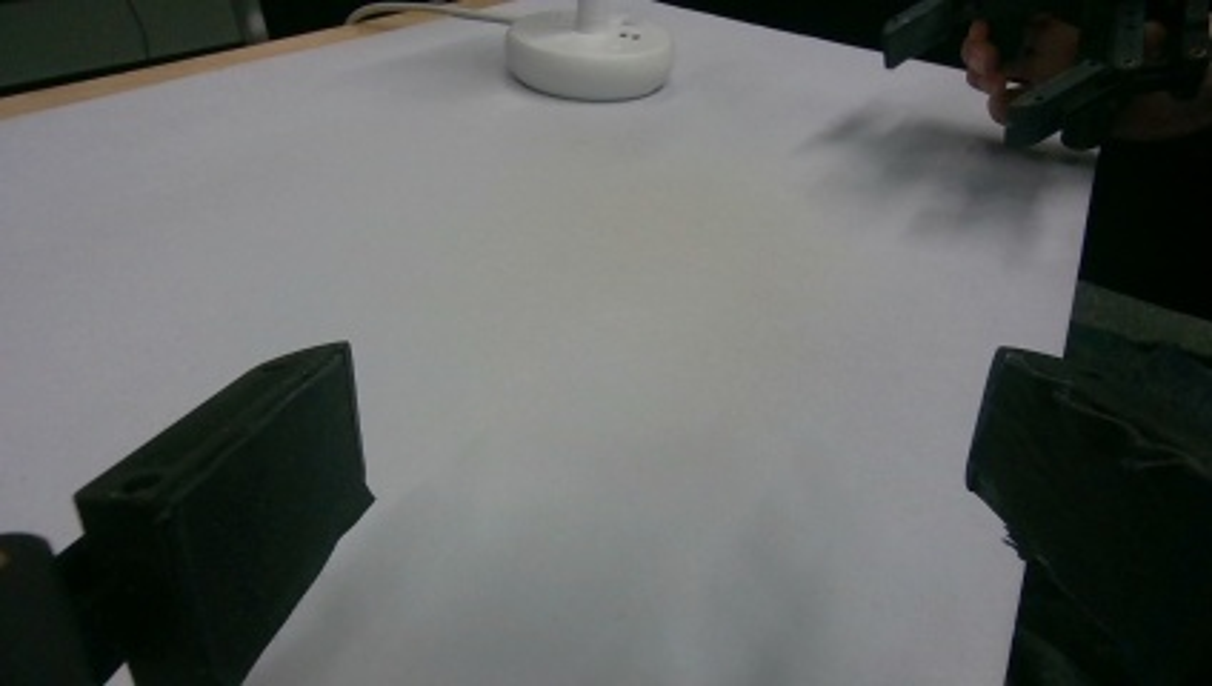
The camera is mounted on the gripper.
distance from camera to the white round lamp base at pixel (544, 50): 39.4cm
